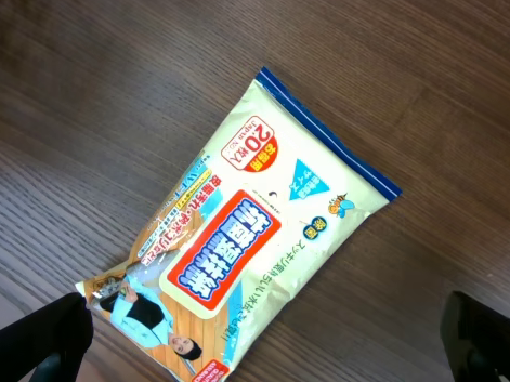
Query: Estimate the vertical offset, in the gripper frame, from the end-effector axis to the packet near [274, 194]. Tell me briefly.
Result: Go 4.4 cm down.
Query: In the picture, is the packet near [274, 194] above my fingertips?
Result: Yes.
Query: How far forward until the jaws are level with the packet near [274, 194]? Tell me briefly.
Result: 15.6 cm from the fingertips.
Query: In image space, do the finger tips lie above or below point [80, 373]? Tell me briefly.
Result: In the photo, the finger tips are above point [80, 373].
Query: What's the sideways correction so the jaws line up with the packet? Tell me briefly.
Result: Roughly 0.6 cm right for the packet.
